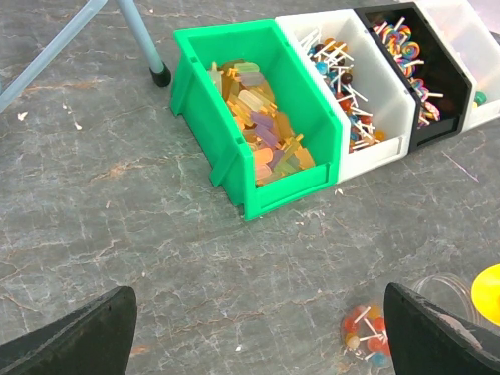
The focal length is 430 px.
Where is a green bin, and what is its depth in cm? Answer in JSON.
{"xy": [252, 40], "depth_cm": 44.4}
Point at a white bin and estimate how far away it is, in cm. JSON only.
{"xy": [389, 105], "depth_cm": 50.8}
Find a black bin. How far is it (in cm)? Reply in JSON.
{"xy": [440, 72], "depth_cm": 57.1}
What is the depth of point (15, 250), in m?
0.346
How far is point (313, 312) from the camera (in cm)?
42.8
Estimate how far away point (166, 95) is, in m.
0.460
